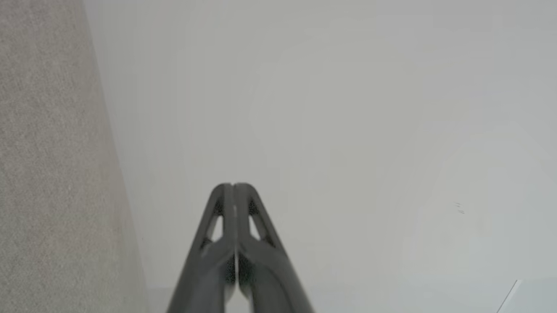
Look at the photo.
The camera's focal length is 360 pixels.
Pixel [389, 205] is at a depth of 715 mm.
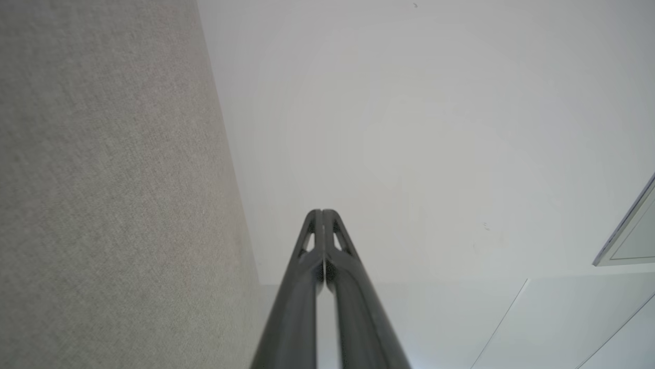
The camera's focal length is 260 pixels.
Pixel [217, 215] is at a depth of 338 mm.
